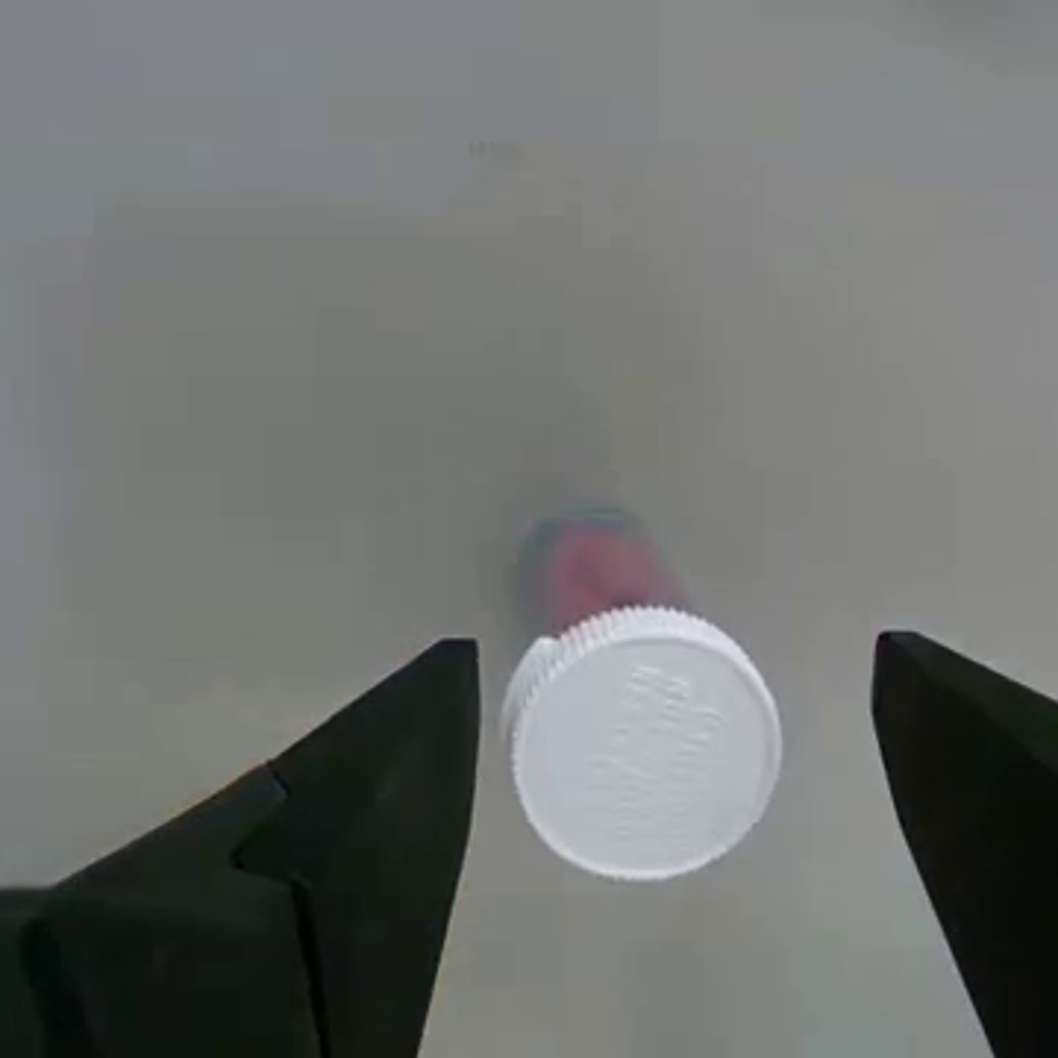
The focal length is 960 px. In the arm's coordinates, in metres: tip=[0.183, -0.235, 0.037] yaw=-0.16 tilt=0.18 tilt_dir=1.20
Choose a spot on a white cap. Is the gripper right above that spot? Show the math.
White cap: at (642, 745)
Going straight down, the gripper lands at: (697, 681)
Error right in the image ≈ -0.007 m
Error up in the image ≈ -0.001 m
Image right, in the arm's axes = (cos(yaw), sin(yaw)) = (cos(-0.16), sin(-0.16)) = (0.987, -0.159)
Image up, in the arm's axes = (-sin(yaw), cos(yaw)) = (0.159, 0.987)
Move = error right · image right + error up · image up = -0.007 · (0.987, -0.159) + (-0.001) · (0.159, 0.987) = (-0.007, 0.000) m
Goal = tip + move = (0.183, -0.235) + (-0.007, 0.000) = (0.176, -0.235) m
Length of the move = √((-0.007)² + 0.000²) = 0.007 m
Lined up (within 0.02 m)? 0.007 < 0.02, so yes
